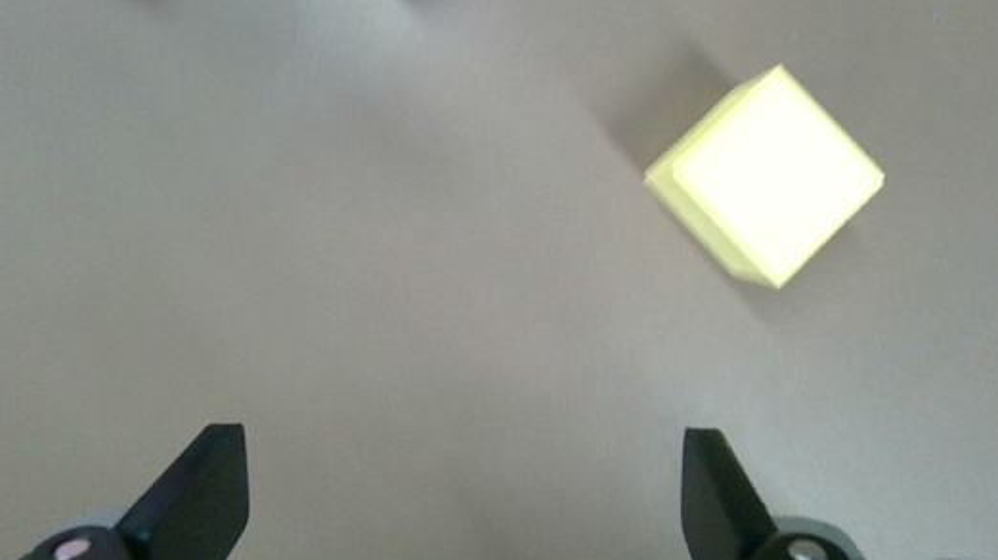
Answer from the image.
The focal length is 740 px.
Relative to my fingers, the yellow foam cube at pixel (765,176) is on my right.
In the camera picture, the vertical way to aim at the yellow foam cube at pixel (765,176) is up.
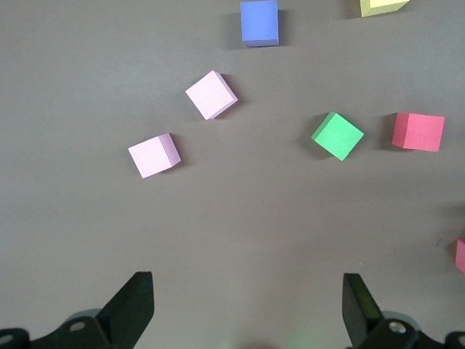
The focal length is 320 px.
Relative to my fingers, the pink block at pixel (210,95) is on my left.
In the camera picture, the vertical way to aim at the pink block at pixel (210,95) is up.
